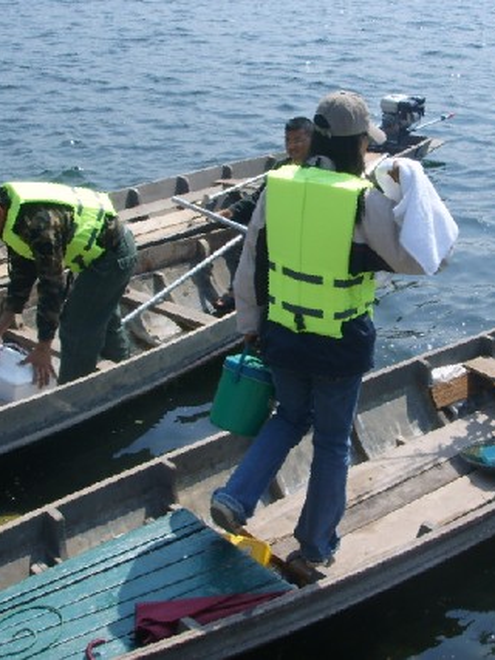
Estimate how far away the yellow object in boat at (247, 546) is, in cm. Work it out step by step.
Edges: (226, 534), (268, 565)
Real span: about 31.1 cm
Span in the image = sqrt((268 - 226)^2 + (565 - 534)^2) = 52 px
Focal length: about 1080 px
Distance from the camera = focal length * real span / span in the image = 1080 * 31.1 / 52 = 645.9 cm
